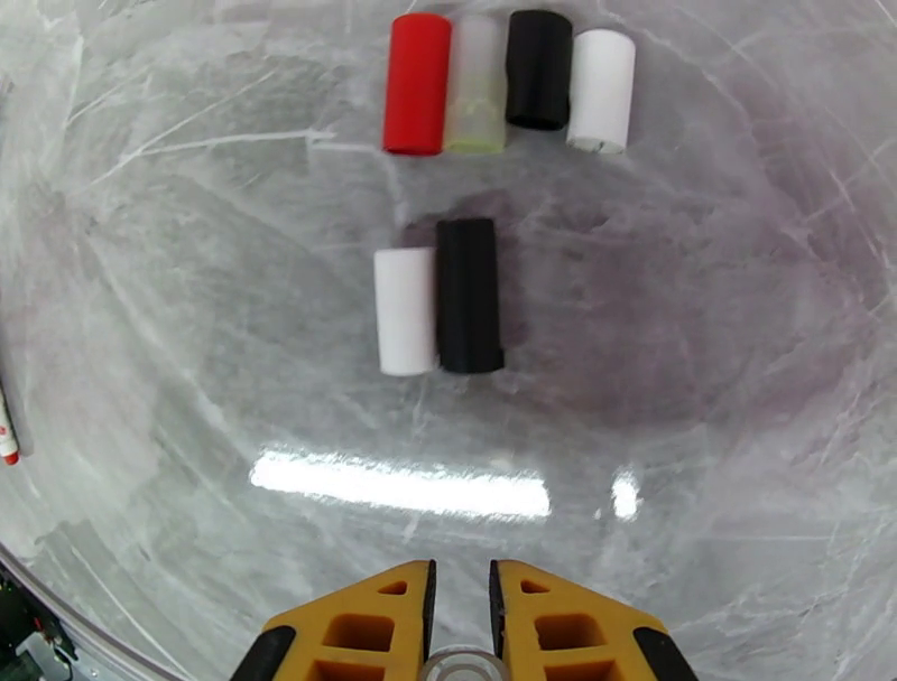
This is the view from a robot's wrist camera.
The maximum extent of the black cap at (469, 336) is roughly 4 cm.
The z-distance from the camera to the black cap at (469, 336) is 12 cm.
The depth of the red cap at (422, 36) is 10 cm.
